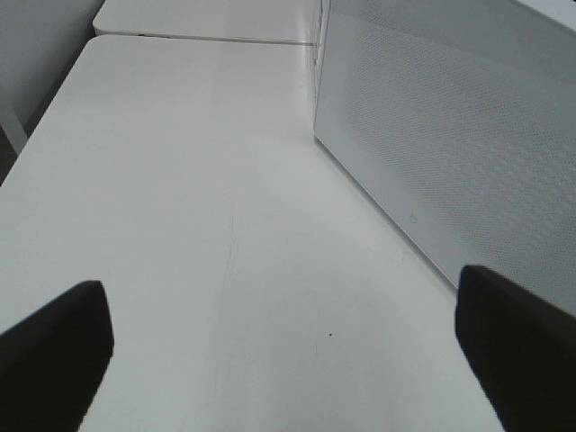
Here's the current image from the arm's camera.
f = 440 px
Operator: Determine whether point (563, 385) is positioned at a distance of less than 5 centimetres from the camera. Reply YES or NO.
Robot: NO
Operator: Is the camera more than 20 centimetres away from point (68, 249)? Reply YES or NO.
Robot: YES
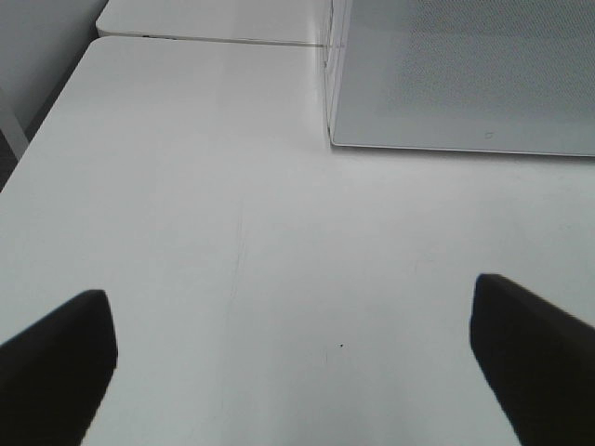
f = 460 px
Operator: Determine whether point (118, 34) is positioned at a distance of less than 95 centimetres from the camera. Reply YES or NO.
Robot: YES
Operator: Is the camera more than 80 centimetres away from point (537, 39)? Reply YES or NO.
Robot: NO
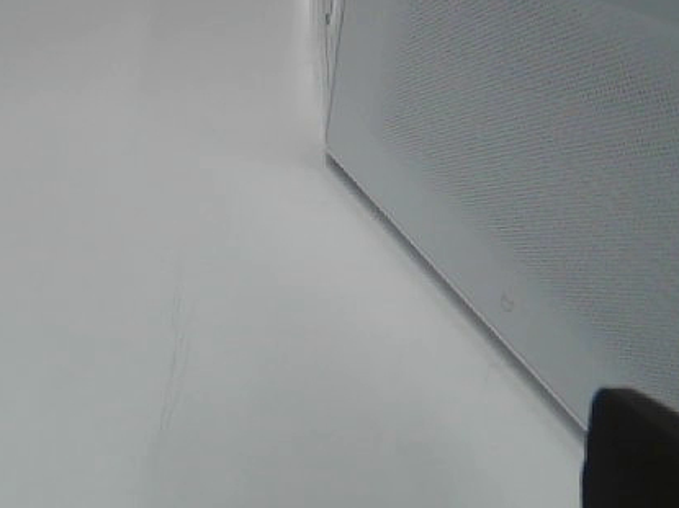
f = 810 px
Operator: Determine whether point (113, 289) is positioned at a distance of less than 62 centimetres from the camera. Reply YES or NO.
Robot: YES
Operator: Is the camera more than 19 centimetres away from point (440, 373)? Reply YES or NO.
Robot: YES
